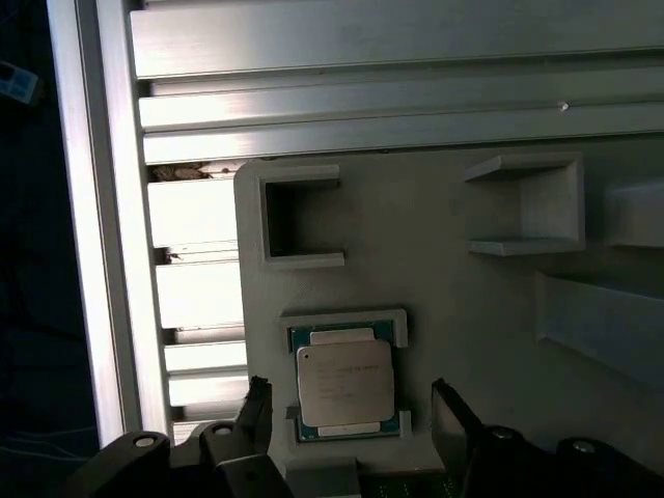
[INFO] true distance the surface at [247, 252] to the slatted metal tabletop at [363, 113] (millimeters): 86
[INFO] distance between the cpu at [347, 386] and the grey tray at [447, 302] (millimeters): 62
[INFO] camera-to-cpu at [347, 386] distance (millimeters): 184
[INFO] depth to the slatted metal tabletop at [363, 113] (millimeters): 196
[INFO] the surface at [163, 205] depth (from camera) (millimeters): 197
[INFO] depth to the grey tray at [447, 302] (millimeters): 196
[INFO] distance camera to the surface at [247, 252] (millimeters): 193
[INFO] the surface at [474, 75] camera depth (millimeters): 196
